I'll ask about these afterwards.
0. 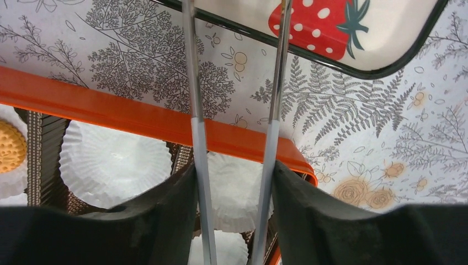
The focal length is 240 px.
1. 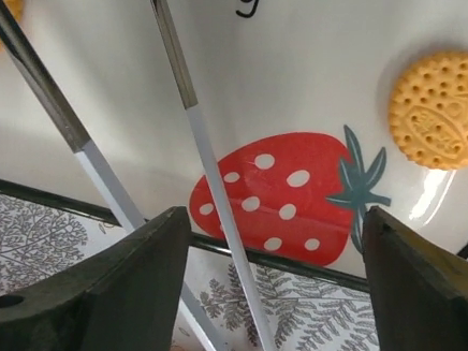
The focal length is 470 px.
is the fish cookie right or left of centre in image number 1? right
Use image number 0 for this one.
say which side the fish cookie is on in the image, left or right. left
